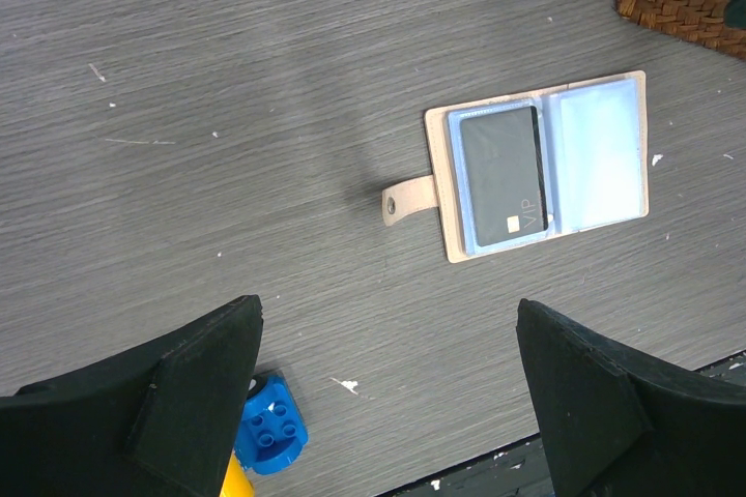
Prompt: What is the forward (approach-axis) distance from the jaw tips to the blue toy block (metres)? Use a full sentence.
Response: Projected onto the approach axis, the distance from the fingertips to the blue toy block comes to 0.014m.

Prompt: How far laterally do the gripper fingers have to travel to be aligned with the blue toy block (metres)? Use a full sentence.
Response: The left/right displacement of the blue toy block relative to the tool tip is 0.077m to the left.

